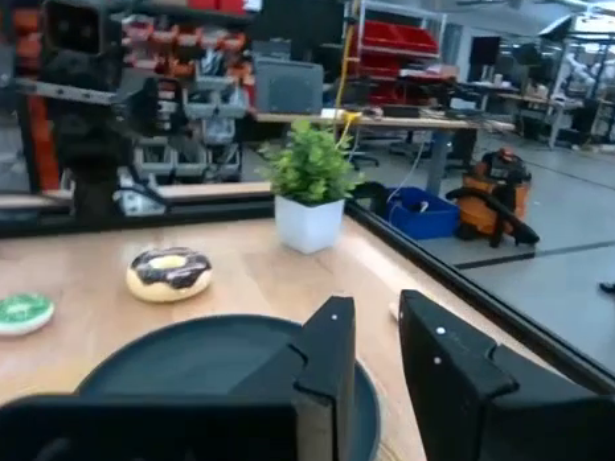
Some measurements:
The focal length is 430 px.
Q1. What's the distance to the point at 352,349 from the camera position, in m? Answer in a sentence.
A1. In camera coordinates, the point at 352,349 has a depth of 0.08m.

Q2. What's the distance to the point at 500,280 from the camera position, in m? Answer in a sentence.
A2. In camera coordinates, the point at 500,280 has a depth of 2.23m.

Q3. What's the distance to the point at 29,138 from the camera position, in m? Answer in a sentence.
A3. In camera coordinates, the point at 29,138 has a depth of 2.14m.

